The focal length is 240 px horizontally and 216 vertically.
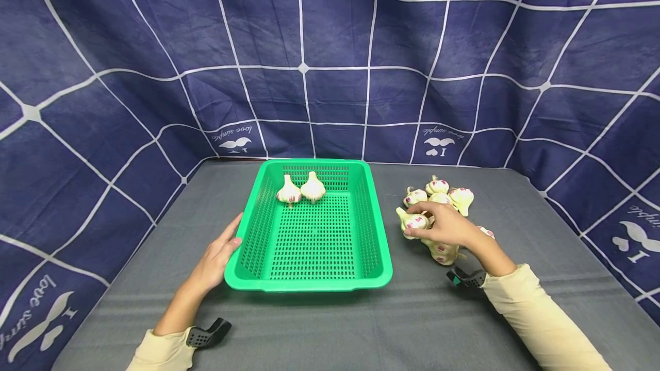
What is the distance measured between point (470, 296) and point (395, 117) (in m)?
0.488

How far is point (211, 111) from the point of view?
59.9cm

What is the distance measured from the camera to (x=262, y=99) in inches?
24.06

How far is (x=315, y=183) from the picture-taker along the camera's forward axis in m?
0.576

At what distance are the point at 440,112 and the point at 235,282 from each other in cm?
62.8

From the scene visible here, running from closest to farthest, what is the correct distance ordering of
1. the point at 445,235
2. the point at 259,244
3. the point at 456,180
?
the point at 445,235 < the point at 259,244 < the point at 456,180

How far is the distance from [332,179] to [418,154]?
0.305 meters

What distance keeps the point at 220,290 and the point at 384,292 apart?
310 mm

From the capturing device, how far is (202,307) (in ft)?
1.411

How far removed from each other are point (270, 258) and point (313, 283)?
0.168 metres

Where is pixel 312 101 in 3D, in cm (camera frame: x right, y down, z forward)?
(-5.5, -23.4, 59.5)

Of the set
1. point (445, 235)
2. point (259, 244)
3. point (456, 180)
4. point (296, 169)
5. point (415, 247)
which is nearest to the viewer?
point (445, 235)

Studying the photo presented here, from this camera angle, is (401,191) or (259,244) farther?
(401,191)

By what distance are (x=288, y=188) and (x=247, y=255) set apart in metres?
0.213

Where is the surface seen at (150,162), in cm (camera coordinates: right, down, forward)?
(-41.7, -5.7, 53.9)

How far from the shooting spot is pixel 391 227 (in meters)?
0.581

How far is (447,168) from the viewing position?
76.0cm

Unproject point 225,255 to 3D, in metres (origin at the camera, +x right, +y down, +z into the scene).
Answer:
(-0.176, 0.125, 0.382)

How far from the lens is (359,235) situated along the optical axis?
52.0 cm

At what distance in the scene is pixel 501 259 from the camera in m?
0.371

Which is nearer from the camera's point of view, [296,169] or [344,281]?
[344,281]

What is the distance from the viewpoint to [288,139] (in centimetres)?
71.6

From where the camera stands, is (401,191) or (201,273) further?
(401,191)
